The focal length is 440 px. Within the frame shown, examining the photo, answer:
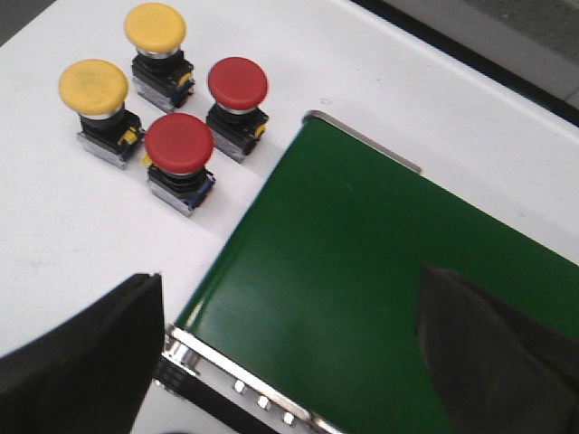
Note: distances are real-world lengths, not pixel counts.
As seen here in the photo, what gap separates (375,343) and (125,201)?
0.631ft

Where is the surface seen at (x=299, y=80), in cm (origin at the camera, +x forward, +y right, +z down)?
(37.6, 0.8, -9.9)

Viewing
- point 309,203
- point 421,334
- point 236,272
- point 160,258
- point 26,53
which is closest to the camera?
point 421,334

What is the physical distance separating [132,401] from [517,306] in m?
0.228

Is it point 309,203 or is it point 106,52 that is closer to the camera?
point 309,203

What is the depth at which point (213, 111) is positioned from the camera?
0.305 m

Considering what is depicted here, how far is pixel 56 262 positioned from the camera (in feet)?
0.945

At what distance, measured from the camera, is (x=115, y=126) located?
28.7 centimetres

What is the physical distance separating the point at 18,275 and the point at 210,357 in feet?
0.495

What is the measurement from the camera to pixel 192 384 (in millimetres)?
212

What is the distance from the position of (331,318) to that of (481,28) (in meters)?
0.296

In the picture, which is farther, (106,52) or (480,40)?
(480,40)

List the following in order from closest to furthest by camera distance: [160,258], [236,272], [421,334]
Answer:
[421,334]
[236,272]
[160,258]

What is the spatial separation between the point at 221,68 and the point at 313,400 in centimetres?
19.7

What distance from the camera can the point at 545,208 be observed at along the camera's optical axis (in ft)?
1.197

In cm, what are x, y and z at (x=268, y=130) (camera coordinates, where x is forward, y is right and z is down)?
(35.0, -1.7, -5.2)

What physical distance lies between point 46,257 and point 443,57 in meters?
0.366

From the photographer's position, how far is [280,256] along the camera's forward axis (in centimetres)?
24.3

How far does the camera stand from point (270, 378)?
0.713 feet

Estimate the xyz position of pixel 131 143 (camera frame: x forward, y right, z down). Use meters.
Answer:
(0.296, -0.105, -0.036)

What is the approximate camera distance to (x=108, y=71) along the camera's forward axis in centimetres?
26.4

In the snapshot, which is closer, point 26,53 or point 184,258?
point 184,258

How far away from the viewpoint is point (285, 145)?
0.348m
